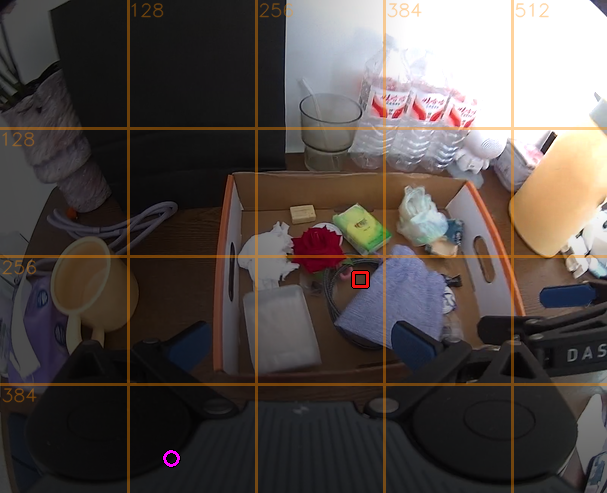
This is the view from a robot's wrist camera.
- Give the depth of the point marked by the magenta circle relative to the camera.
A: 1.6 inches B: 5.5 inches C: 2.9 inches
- A
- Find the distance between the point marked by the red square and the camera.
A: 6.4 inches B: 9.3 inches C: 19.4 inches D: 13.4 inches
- D
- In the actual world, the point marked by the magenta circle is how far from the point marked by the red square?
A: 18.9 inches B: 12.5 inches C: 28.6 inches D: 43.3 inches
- B
